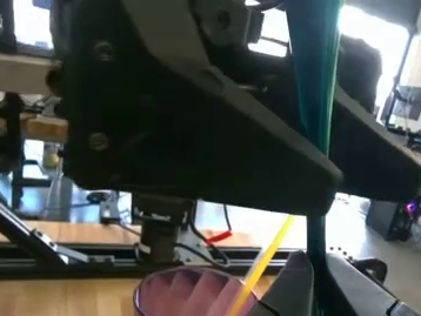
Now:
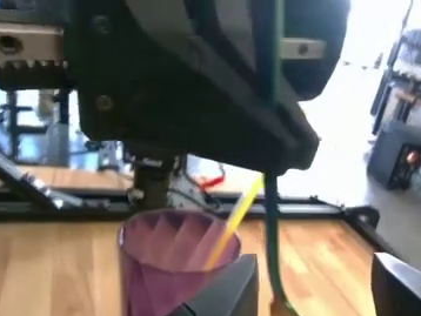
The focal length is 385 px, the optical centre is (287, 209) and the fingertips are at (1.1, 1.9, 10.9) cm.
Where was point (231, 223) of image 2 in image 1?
[249, 279]
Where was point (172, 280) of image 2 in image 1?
out of view
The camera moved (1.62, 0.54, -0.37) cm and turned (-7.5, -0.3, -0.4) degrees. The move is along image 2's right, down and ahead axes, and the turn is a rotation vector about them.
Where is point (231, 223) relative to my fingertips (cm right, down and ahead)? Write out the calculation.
Same point in image 1: (249, 279)
Lens distortion: small
With the camera's turn undone = (249, 279) rotated by (7.5, 0.3, 0.4) degrees = (251, 228)
Disparity in x = 251 − 231 = 20 px
Pixels from centre = 251 − 287 = -36 px
Depth = (focal length × move right − pixels from centre × move ahead) ÷ disparity = (385 × 1.62 − (-36) × (-0.37)) ÷ 20 = (623.7 − 13.32) ÷ 20 = 610.38 ÷ 20 = 30.5 cm
Right of the camera = (x − centre x) × depth ÷ focal length = (231 − 287) × 30.5 ÷ 385 = -4.4 cm
Down from the camera = (y − centre y) × depth ÷ focal length = (223 − 209) × 30.5 ÷ 385 = 1.1 cm
From the fingertips = (right, down, depth) − fingertips = (-4.4, 1.1, 30.5) − (1.1, 1.9, 10.9) = (-5.5, -0.8, 19.6) cm
Between the fingers? no
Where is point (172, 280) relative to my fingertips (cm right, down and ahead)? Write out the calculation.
Same point in image 1: out of view, so can't triangulate
Depth ≈ 25.0 cm
Right of the camera = (x − centre x) × depth ÷ focal length = (172 − 287) × 25.0 ÷ 385 = -7.5 cm
Down from the camera = (y − centre y) × depth ÷ focal length = (280 − 209) × 25.0 ÷ 385 = 4.6 cm
From the fingertips = (right, down, depth) − fingertips = (-7.5, 4.6, 25.0) − (1.1, 1.9, 10.9) = (-8.6, 2.7, 14.1) cm
Between the fingers? no
